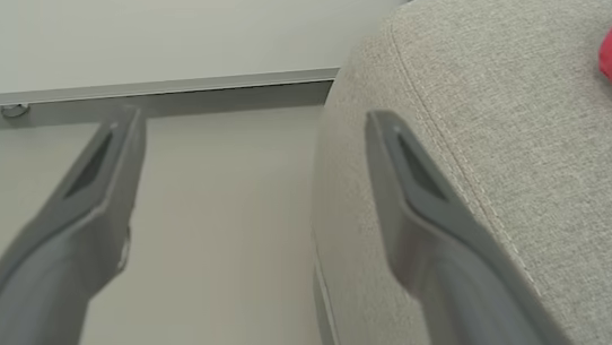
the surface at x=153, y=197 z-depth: 26 inches
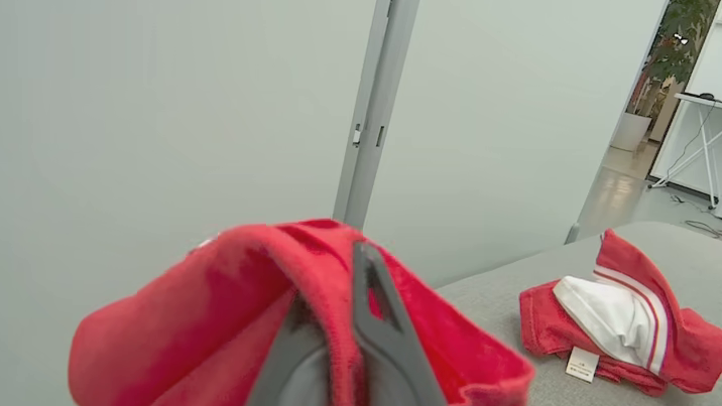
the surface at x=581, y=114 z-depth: 51 inches
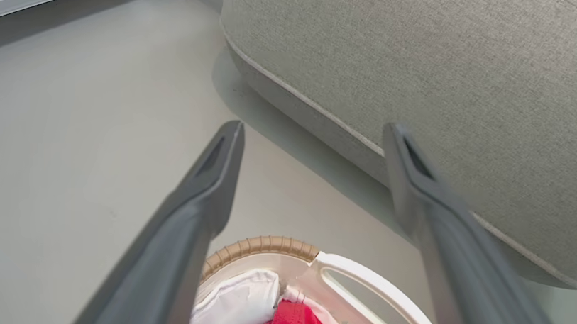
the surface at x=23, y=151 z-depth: 15 inches
